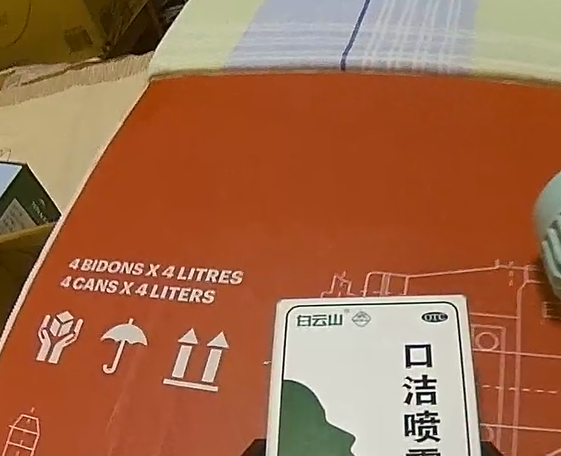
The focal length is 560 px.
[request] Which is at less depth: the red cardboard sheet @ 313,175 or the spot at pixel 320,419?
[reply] spot at pixel 320,419
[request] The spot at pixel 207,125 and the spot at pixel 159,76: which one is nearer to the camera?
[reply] spot at pixel 207,125
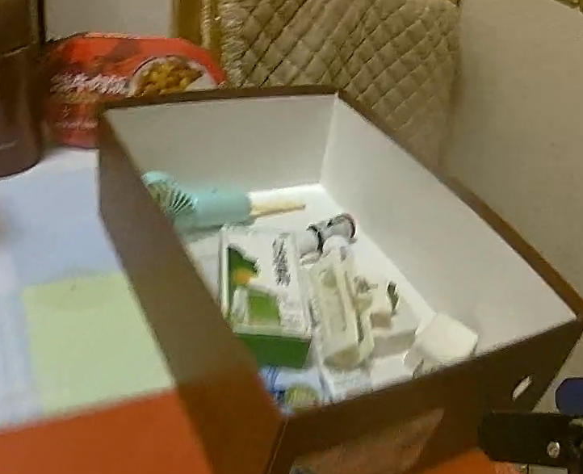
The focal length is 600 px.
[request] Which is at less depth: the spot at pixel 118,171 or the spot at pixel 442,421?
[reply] spot at pixel 442,421
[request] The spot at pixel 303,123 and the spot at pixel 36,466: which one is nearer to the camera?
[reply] spot at pixel 36,466
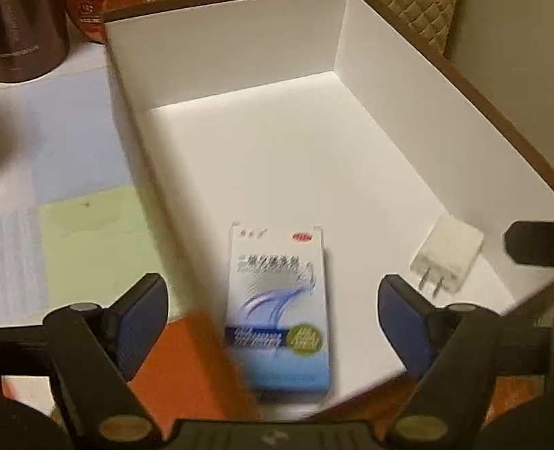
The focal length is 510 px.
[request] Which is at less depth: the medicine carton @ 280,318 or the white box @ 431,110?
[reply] medicine carton
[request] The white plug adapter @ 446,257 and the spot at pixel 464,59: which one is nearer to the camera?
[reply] white plug adapter @ 446,257
